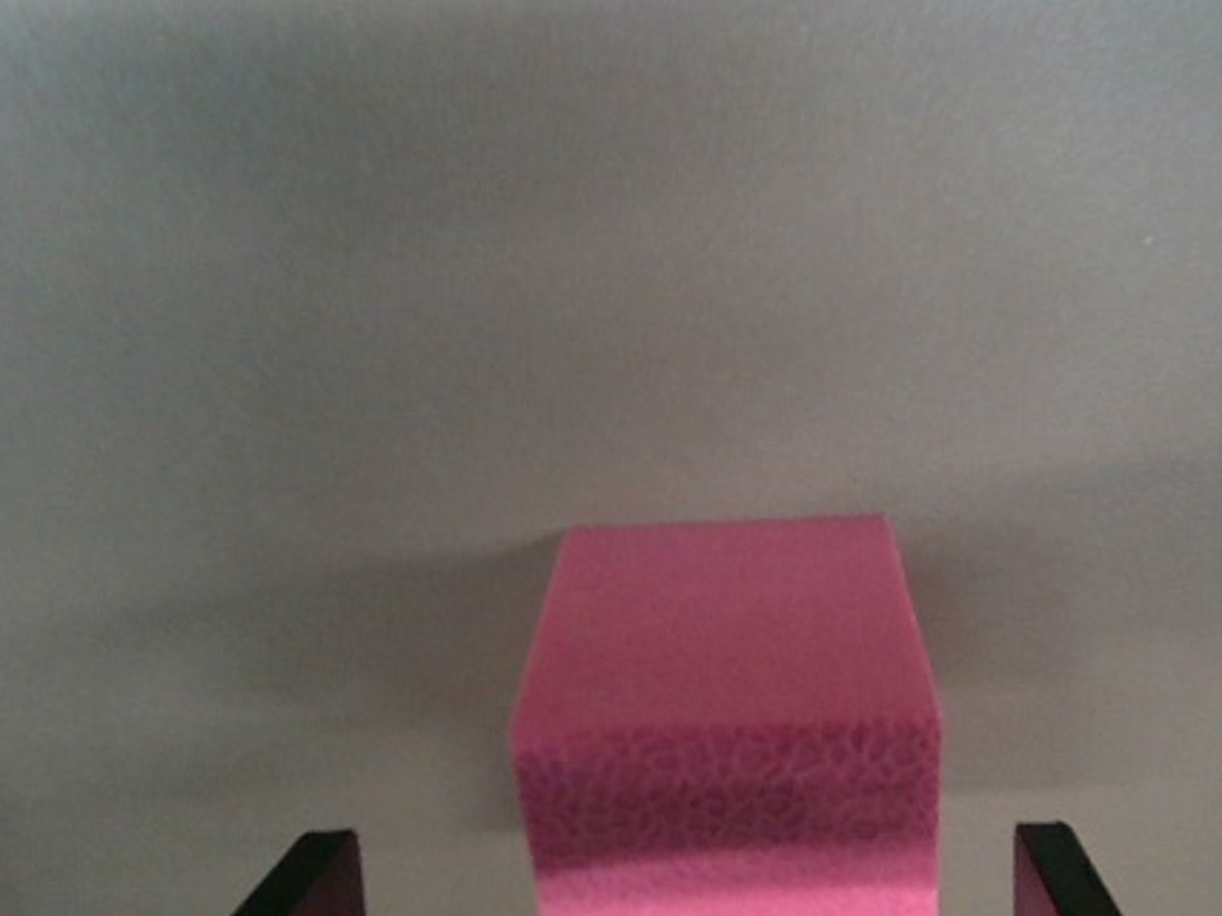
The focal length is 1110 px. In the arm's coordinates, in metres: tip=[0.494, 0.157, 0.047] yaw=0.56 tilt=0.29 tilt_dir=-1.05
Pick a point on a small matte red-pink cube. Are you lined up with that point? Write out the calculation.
Small matte red-pink cube: pixel (728, 777)
Spot straight below the gripper: (692, 840)
Error right in the picture: about 0.007 m
Error up in the picture: about 0.018 m
Picture right, in the arm's axes = (cos(yaw), sin(yaw)) = (cos(0.56), sin(0.56)) = (0.847, 0.531)
Picture up, in the arm's axes = (-sin(yaw), cos(yaw)) = (-0.531, 0.847)
Move = error right * picture right + error up * picture up = 0.007 * (0.847, 0.531) + 0.018 * (-0.531, 0.847) = (-0.004, 0.019) m
New position = tip + move = (0.494, 0.157) + (-0.004, 0.019) = (0.490, 0.176) m
Length of the move = sqrt((-0.004)^2 + 0.019^2) = 0.019 m
Lined up (within 0.02 m)? 0.019 < 0.02, so yes
